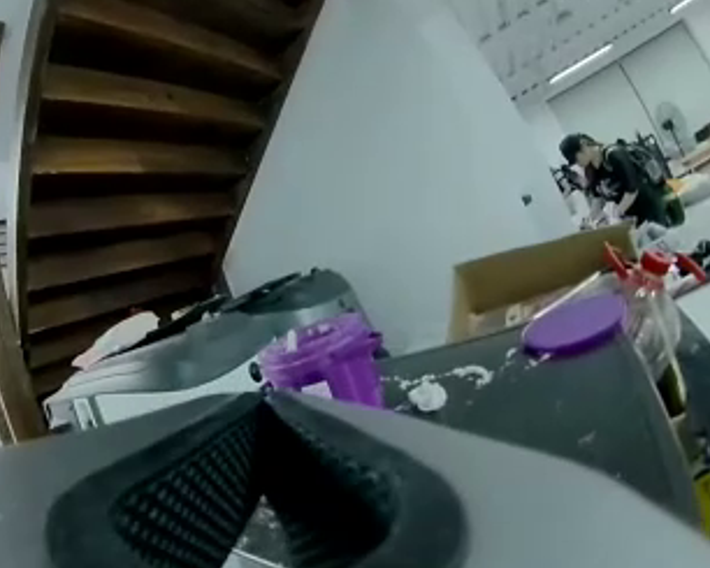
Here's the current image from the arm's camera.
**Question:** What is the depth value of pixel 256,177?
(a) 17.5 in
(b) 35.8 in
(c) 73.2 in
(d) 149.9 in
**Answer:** c

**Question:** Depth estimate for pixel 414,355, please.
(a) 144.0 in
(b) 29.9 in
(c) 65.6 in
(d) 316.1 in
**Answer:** b

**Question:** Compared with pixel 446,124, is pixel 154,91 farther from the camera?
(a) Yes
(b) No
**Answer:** b

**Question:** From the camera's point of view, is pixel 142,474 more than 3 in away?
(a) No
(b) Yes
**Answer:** a

